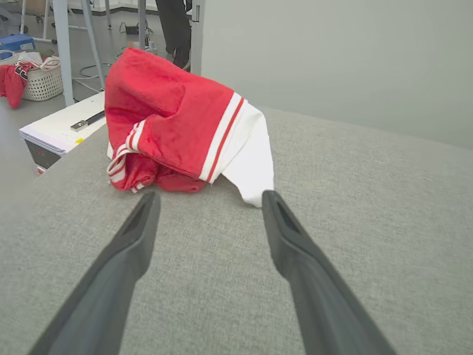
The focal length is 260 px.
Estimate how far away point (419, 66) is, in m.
0.495
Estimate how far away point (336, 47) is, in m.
0.530
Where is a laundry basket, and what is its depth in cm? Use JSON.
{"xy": [45, 83], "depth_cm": 111.0}
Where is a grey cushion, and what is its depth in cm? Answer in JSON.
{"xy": [416, 208], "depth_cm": 24.7}
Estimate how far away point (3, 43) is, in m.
1.183
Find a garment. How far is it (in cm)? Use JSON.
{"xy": [188, 130], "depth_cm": 22.0}
